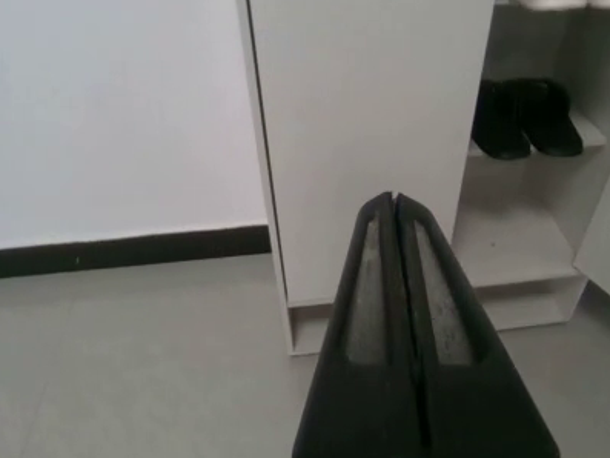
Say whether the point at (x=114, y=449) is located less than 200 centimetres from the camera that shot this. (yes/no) Yes
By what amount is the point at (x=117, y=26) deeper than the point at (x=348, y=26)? 30.5 centimetres
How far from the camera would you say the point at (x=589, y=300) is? 102.1 centimetres
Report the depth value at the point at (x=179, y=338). 103.3 centimetres
